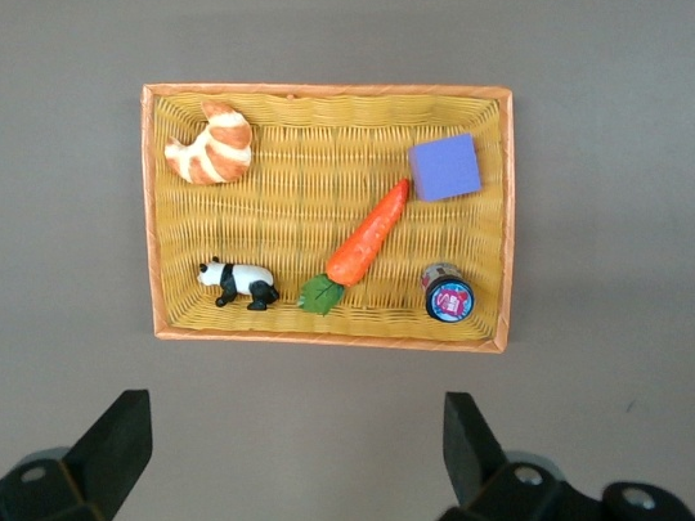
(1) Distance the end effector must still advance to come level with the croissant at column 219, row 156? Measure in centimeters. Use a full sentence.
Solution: Measured along the approach axis, the fingertips are short of the croissant at column 219, row 156 by 40.0 centimeters.
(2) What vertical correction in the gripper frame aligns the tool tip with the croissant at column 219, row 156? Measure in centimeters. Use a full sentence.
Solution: The up/down offset of the croissant at column 219, row 156 from the tool axis, in the gripper's frame, is 11.3 centimeters up.
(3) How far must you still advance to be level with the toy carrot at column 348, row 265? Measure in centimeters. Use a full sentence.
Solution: The approach-axis offset between the TCP and the toy carrot at column 348, row 265 is 40.1 centimeters.
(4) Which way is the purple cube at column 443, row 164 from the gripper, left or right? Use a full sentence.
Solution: With respect to the fingers, the purple cube at column 443, row 164 is located on the right.
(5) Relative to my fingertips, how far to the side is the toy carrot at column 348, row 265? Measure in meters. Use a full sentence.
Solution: The side offset from the fingertips to the toy carrot at column 348, row 265 works out to 0.032 meters to the right.
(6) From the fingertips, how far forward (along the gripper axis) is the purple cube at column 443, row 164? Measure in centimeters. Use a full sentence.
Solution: Along the gripper's pointing direction, the purple cube at column 443, row 164 lies ahead of the fingertips by 36.6 centimeters.
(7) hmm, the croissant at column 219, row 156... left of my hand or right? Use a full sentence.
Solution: The side of the gripper that the croissant at column 219, row 156 is on is the left.
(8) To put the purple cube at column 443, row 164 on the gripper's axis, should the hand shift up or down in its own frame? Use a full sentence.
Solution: For pointing at the purple cube at column 443, row 164, the required vertical shift in the gripper's own frame is up.
